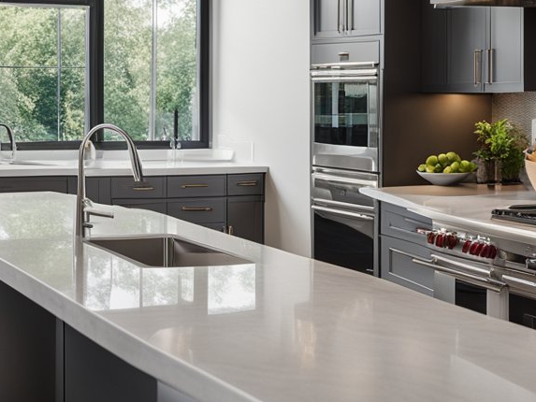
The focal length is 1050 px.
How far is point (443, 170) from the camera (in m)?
5.07
